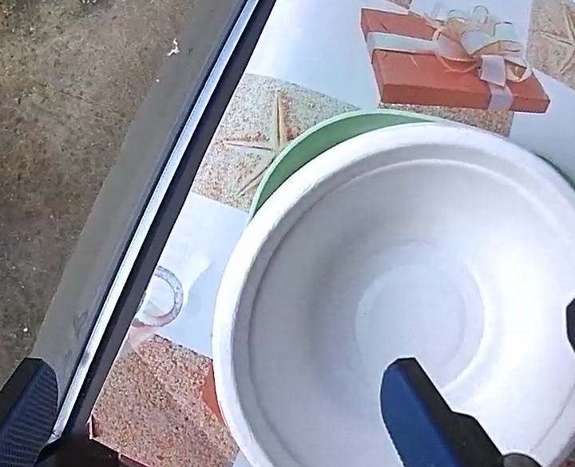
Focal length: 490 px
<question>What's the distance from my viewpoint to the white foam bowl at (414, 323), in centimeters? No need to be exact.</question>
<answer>18</answer>
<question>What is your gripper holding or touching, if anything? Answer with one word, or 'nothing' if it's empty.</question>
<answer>Nothing</answer>
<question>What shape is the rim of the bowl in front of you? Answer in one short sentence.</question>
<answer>The bowl's rim is round.</answer>
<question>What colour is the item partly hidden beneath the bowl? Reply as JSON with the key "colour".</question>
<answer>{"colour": "green"}</answer>
